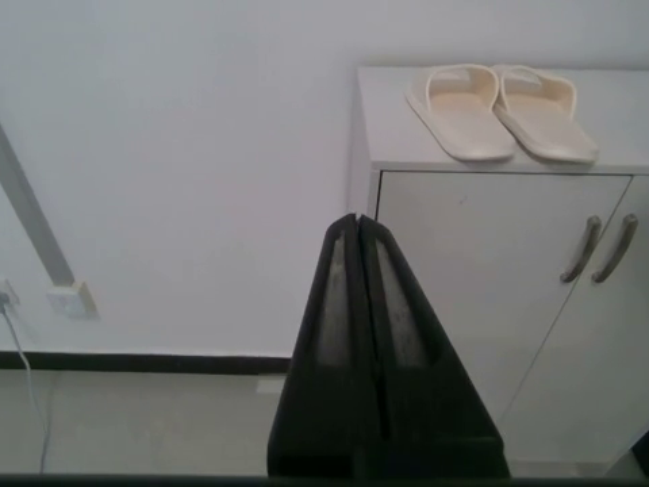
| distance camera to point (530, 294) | 50.2 cm |
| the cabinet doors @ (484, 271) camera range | 47.6 cm |
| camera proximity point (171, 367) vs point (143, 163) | point (143, 163) |
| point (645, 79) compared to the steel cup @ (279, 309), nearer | no steel cup in view |
